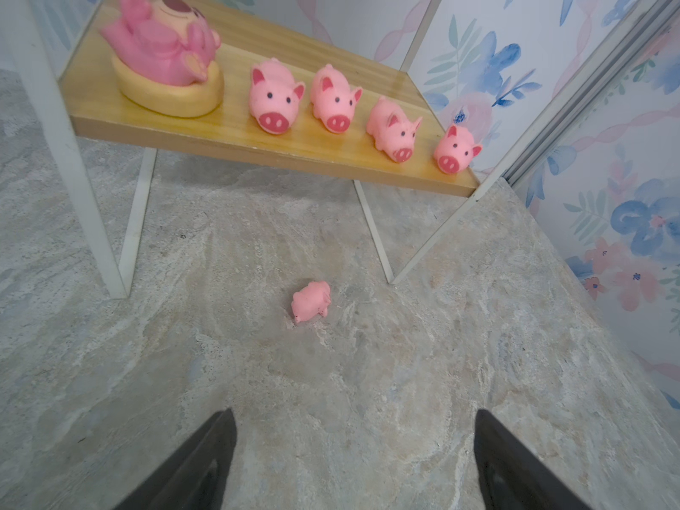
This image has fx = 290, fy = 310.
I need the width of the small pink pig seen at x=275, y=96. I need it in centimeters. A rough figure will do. 3 centimeters
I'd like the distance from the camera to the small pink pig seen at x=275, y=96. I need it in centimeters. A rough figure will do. 17 centimeters
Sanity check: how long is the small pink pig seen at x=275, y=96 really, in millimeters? 45 millimeters
